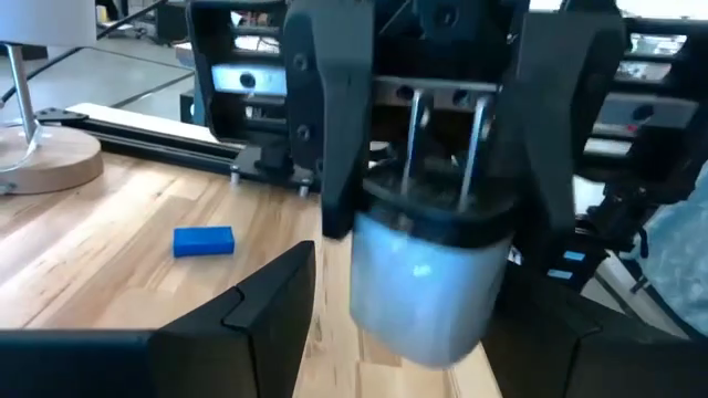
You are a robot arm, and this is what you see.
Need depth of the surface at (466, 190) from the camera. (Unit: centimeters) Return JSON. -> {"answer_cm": 6.9}
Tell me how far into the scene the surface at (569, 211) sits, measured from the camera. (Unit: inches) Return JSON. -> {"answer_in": 2.8}
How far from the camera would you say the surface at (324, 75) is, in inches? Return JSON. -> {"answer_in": 4.0}
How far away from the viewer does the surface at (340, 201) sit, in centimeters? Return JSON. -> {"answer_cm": 6.9}
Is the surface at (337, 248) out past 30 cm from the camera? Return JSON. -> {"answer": true}
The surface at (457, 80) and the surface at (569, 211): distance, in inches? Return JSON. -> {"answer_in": 3.1}
